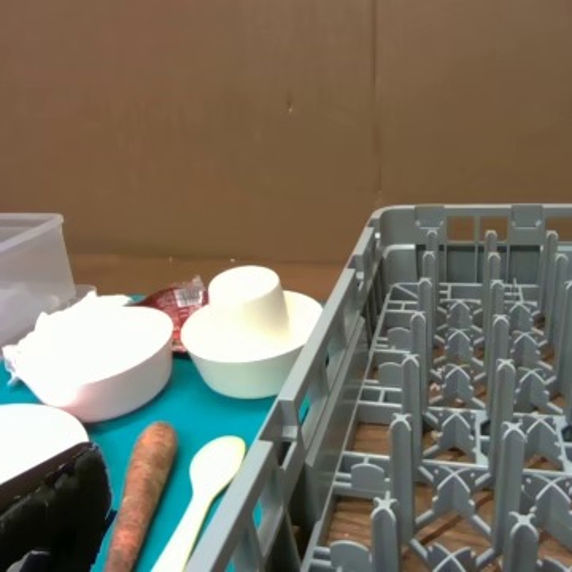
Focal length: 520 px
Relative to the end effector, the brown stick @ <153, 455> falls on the left.
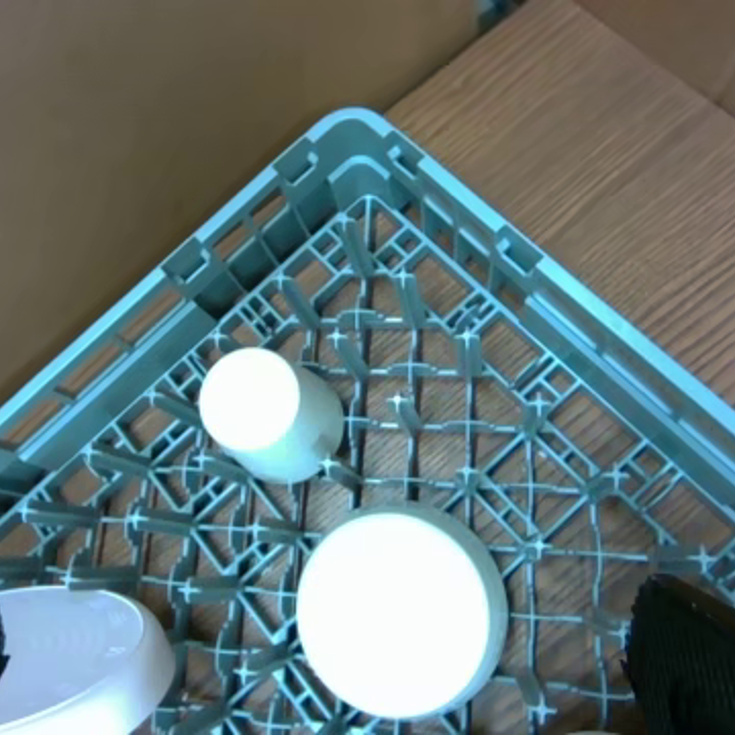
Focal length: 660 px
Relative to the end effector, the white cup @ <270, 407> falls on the left.
